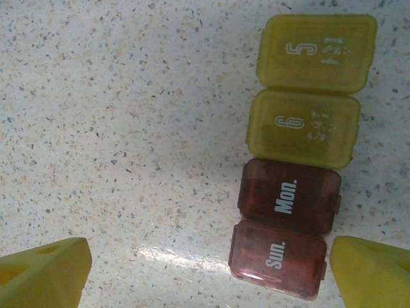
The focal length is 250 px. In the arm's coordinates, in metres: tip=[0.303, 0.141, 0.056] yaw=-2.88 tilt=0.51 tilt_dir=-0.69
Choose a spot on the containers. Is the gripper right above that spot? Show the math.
Containers: at (291, 167)
Spot straight below the gripper: (235, 215)
Offset right in the picture ≈ 0.029 m
Offset up in the picture ≈ 0.030 m
Picture right, in the arm's axes = (cos(yaw), sin(yaw)) = (cos(-2.88), sin(-2.88)) = (-0.966, -0.259)
Picture up, in the arm's axes = (-sin(yaw), cos(yaw)) = (0.259, -0.966)
Move = offset right × picture right + offset up × picture up = 0.029 × (-0.966, -0.259) + 0.030 × (0.259, -0.966) = (-0.020, -0.036) m
Target = tip + move = (0.303, 0.141) + (-0.020, -0.036) = (0.283, 0.105) m
Length of the move = √((-0.020)² + (-0.036)²) = 0.041 m
Lined up (within 0.02 m)? 0.041 ≥ 0.02, so no
